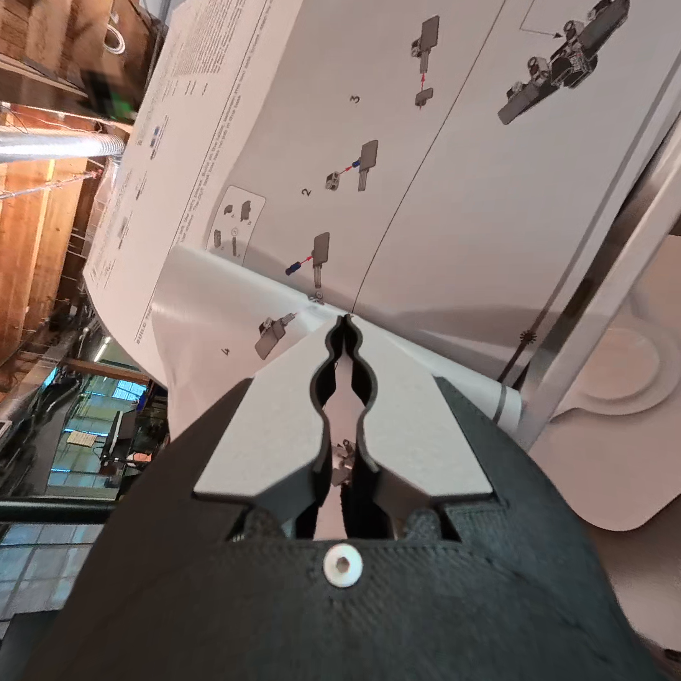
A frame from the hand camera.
viewer distance to pixel 562,203 = 13.6 centimeters.
viewer distance to pixel 192,320 = 17.7 centimeters.
viewer distance to pixel 365,368 = 9.9 centimeters.
viewer distance to pixel 471,0 = 15.8 centimeters.
viewer distance to pixel 473,211 = 14.7 centimeters.
